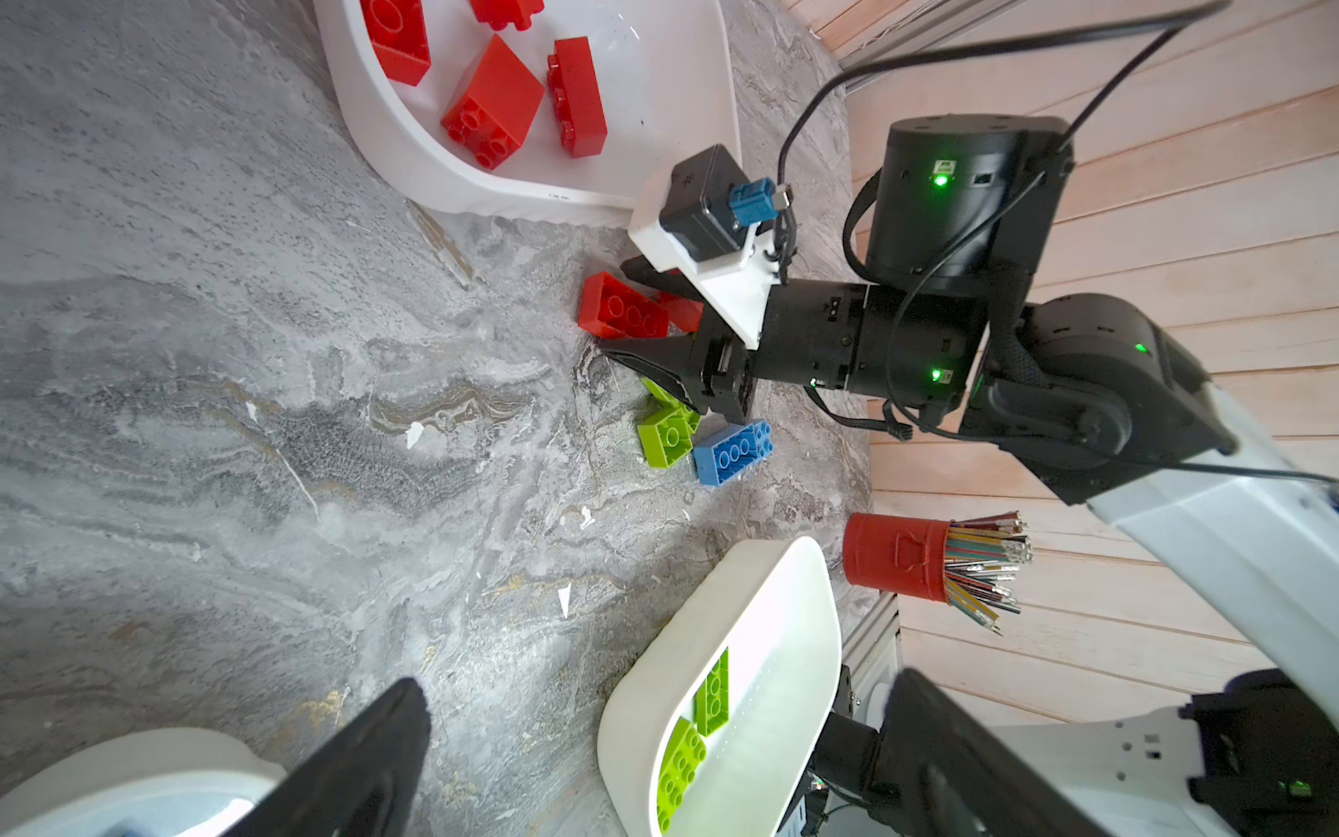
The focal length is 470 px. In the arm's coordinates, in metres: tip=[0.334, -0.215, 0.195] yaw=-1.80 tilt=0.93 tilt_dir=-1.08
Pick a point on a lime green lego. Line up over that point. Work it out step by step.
Lime green lego: pixel (685, 751)
Where the gripper would land: (372, 576)
Error right in the picture: about 0.206 m
Error up in the picture: about -0.143 m
Picture right, in the arm's axes = (cos(yaw), sin(yaw)) = (cos(-1.80), sin(-1.80)) = (-0.227, -0.974)
Picture up, in the arm's axes = (-sin(yaw), cos(yaw)) = (0.974, -0.227)
Move = error right * picture right + error up * picture up = 0.206 * (-0.227, -0.974) + (-0.143) * (0.974, -0.227) = (-0.186, -0.168) m
Goal = tip + move = (0.334, -0.215) + (-0.186, -0.168) = (0.148, -0.383) m
Length of the move = sqrt((-0.186)^2 + (-0.168)^2) = 0.251 m
Lined up before the move (within 0.02 m)? 0.251 >= 0.02, so no
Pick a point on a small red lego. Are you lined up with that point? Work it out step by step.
Small red lego: pixel (397, 30)
Where the gripper would land: (372, 576)
Error right in the picture: about -0.011 m, ignoring height (the point only appears right of the landing spot because of the viewpoint)
Error up in the picture: about 0.225 m
Picture right, in the arm's axes = (cos(yaw), sin(yaw)) = (cos(-1.80), sin(-1.80)) = (-0.227, -0.974)
Picture up, in the arm's axes = (-sin(yaw), cos(yaw)) = (0.974, -0.227)
Move = error right * picture right + error up * picture up = -0.011 * (-0.227, -0.974) + 0.225 * (0.974, -0.227) = (0.222, -0.040) m
Goal = tip + move = (0.334, -0.215) + (0.222, -0.040) = (0.556, -0.255) m
Length of the move = sqrt(0.222^2 + (-0.040)^2) = 0.226 m
Lined up (within 0.02 m)? 0.226 >= 0.02, so no
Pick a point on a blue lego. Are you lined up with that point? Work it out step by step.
Blue lego: pixel (741, 446)
Where the gripper would land: (372, 576)
Error right in the picture: about 0.272 m
Error up in the picture: about 0.068 m
Picture right, in the arm's axes = (cos(yaw), sin(yaw)) = (cos(-1.80), sin(-1.80)) = (-0.227, -0.974)
Picture up, in the arm's axes = (-sin(yaw), cos(yaw)) = (0.974, -0.227)
Move = error right * picture right + error up * picture up = 0.272 * (-0.227, -0.974) + 0.068 * (0.974, -0.227) = (0.004, -0.280) m
Goal = tip + move = (0.334, -0.215) + (0.004, -0.280) = (0.338, -0.495) m
Length of the move = sqrt(0.004^2 + (-0.280)^2) = 0.280 m
Lined up (within 0.02 m)? 0.280 >= 0.02, so no
